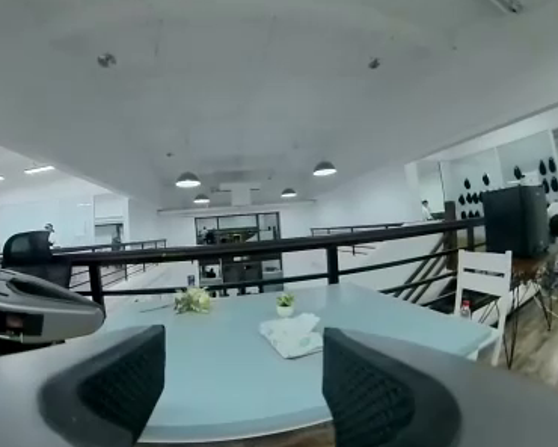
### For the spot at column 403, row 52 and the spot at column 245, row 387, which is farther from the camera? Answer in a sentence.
It's the spot at column 403, row 52.

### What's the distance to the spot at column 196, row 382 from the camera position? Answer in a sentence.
I'd estimate 1.4 ft.

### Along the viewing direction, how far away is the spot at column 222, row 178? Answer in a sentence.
I'd estimate 22.2 ft.

